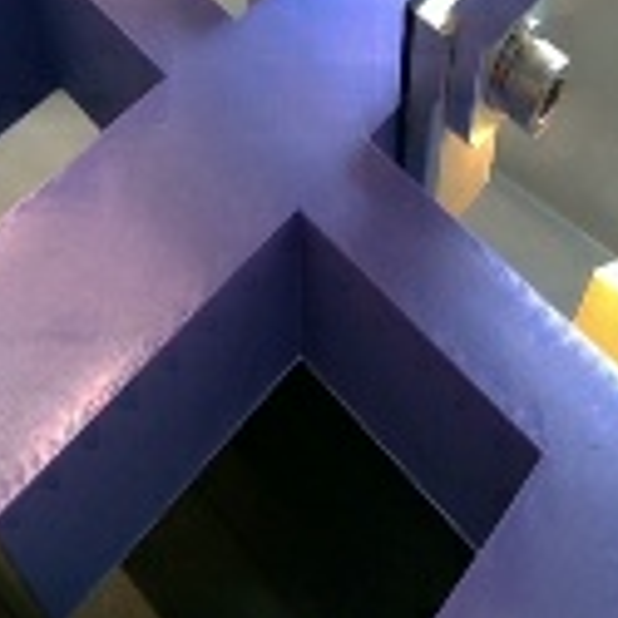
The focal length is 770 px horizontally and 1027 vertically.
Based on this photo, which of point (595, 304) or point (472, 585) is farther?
point (595, 304)

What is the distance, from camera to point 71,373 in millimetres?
100

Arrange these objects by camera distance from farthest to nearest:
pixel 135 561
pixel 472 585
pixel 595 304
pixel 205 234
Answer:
pixel 595 304 → pixel 135 561 → pixel 205 234 → pixel 472 585

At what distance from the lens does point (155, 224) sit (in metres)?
0.111

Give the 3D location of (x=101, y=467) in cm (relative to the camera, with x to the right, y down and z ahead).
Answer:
(-2.8, 1.6, 10.4)

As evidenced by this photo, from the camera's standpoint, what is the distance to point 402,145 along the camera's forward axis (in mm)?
129

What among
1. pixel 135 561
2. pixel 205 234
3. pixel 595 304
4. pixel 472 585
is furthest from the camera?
pixel 595 304

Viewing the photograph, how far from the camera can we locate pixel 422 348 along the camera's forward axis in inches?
4.11

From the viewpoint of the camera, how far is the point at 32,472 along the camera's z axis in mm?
95

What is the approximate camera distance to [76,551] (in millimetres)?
108

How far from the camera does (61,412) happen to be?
98 mm

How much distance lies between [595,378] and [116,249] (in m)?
0.066

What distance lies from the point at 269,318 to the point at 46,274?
0.033 m

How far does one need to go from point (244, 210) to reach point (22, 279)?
3.2cm

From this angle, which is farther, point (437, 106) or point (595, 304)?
point (595, 304)

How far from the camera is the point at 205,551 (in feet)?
0.532

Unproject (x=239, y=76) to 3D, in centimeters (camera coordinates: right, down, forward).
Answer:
(-1.1, -2.8, 12.4)

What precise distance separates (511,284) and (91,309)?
57 mm

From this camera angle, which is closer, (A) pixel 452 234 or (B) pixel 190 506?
(A) pixel 452 234

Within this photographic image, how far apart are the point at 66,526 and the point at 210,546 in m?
0.063

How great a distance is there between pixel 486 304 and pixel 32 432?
0.061 metres

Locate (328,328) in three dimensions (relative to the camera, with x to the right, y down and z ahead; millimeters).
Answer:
(3, 2, 122)

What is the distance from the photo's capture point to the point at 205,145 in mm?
117
